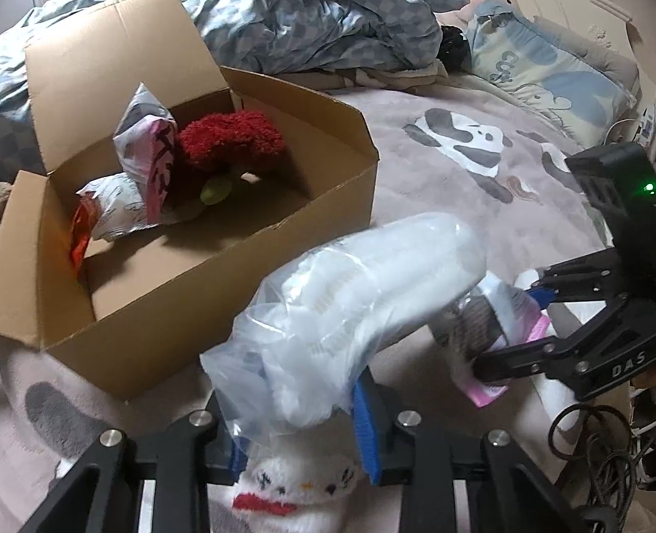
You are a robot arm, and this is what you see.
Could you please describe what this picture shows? Black robot grippers are working over a bed with a panda-print cover, one of them at a clear plastic bag of white material, near a cardboard box holding a few packets and a fuzzy red item.
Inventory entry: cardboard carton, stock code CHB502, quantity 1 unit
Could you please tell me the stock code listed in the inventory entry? CHB502
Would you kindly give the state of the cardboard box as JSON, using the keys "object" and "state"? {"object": "cardboard box", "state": "open"}
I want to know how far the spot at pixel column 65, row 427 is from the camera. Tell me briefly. Roughly 12.9 centimetres from the viewpoint.
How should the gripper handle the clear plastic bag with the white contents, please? Grip it gently so that the thin plastic doesn't tear.
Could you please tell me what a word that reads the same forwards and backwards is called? A palindrome
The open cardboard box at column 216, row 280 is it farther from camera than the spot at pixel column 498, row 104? No.
